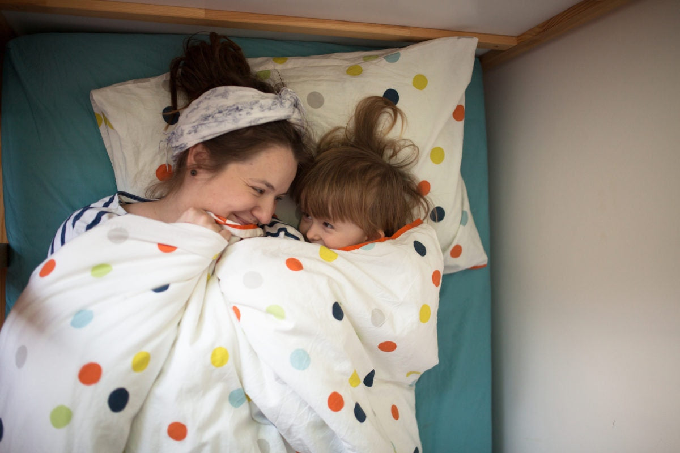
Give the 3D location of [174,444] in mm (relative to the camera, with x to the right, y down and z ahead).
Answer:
(-276, 363, 758)

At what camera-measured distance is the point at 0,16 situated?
0.92 m

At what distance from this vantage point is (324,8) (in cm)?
101

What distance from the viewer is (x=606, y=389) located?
1.05 metres

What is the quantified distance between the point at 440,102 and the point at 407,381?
675 millimetres

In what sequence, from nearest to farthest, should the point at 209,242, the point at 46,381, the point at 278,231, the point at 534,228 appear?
the point at 46,381, the point at 209,242, the point at 278,231, the point at 534,228

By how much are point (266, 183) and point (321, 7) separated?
0.42 metres

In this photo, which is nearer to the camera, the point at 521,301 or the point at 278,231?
the point at 278,231

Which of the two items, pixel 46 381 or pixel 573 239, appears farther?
pixel 573 239

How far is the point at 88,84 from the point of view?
1007 mm

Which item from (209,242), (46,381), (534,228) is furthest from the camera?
(534,228)

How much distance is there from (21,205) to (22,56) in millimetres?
315

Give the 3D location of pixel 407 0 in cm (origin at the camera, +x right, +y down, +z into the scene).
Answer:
(15, -49, 100)

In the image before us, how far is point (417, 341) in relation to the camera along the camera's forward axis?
0.94m

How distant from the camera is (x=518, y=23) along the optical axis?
3.70ft

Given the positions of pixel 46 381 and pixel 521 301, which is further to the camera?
pixel 521 301

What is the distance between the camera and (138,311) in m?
0.74

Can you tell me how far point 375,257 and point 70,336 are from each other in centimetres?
56

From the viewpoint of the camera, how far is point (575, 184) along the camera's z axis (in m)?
1.12

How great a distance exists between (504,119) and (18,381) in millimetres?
1301

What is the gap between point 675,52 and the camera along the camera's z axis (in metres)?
0.88

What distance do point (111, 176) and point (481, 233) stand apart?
0.96 metres

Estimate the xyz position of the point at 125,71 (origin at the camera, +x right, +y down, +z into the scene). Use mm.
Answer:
(-485, -352, 1029)
